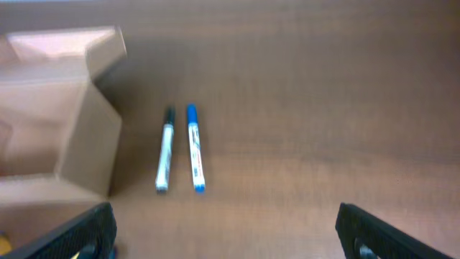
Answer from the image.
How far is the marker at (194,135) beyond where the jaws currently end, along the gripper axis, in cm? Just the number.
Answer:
24.1
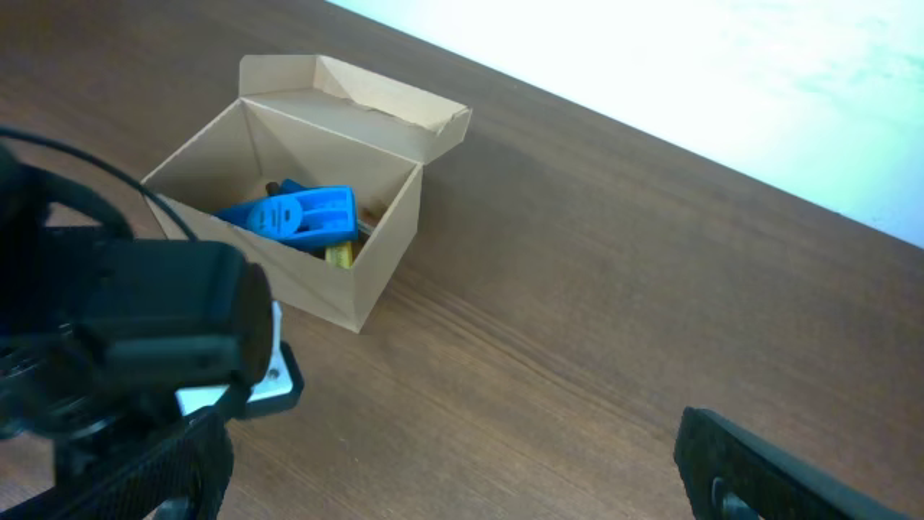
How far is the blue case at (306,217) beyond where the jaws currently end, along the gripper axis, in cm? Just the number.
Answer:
34.0
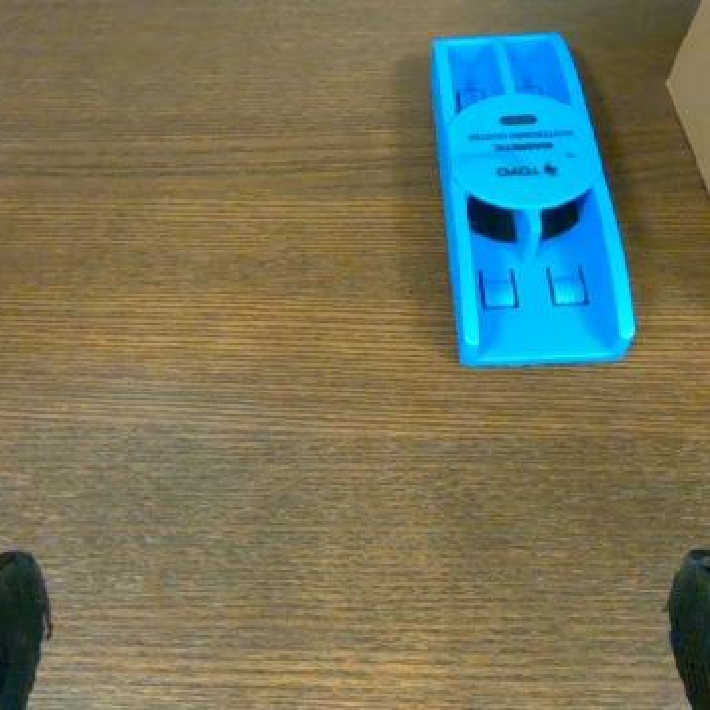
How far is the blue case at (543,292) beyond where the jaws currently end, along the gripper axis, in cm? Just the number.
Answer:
12.4
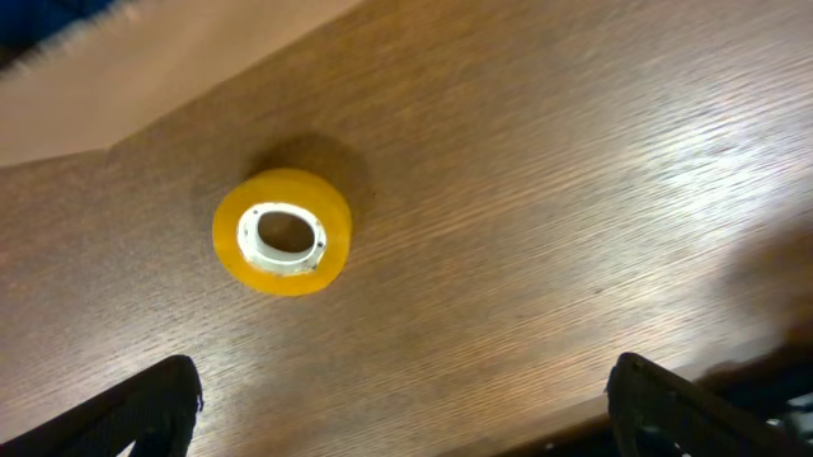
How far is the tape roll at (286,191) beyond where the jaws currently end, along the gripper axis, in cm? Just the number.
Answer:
8.8
